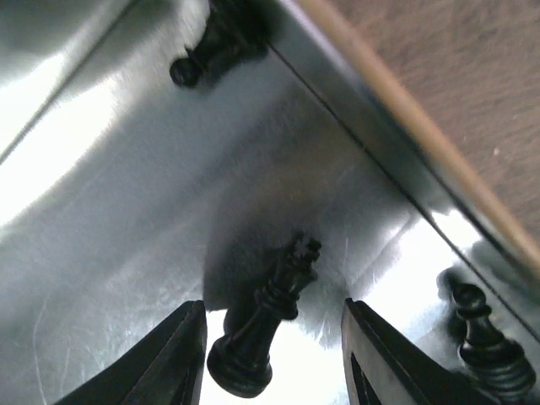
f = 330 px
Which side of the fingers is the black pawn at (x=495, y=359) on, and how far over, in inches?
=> From here, 2.4 in to the right.
